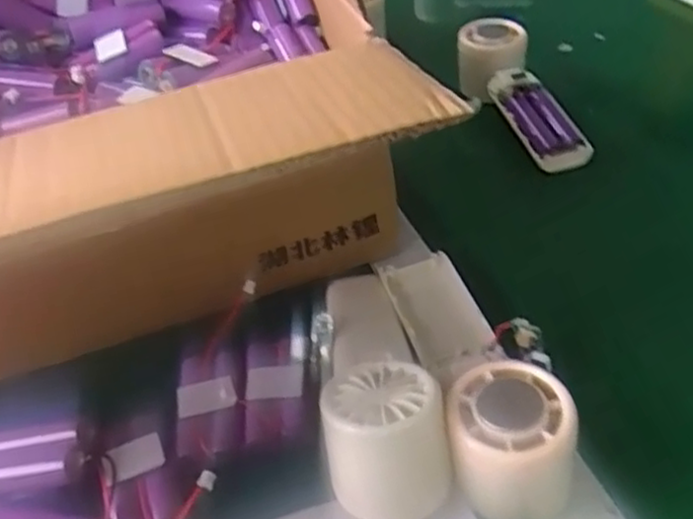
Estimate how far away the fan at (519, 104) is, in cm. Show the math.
Edge pixels: (470, 21), (558, 172)
Real size ≈ 14.4 cm
Size in the image = √((558 - 470)² + (172 - 21)²) = 175 px
Focal length ≈ 720 px
Depth = focal length · real size / size in the image = 720 · 14.4 / 175 = 59.2 cm
